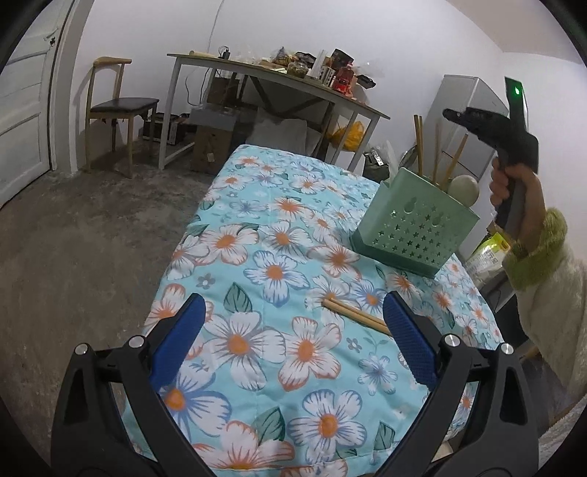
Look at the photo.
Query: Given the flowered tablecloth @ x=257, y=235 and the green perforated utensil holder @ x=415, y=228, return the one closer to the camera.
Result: It's the flowered tablecloth.
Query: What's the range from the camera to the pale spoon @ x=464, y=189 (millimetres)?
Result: Maybe 269 millimetres.
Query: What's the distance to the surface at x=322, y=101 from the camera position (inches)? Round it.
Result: The camera is 68 inches from the surface at x=322, y=101.
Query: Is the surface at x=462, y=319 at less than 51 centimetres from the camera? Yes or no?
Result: yes
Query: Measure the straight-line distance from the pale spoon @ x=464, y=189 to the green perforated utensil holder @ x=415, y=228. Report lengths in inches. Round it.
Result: It's about 4 inches.
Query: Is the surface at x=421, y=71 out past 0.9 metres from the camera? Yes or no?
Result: yes
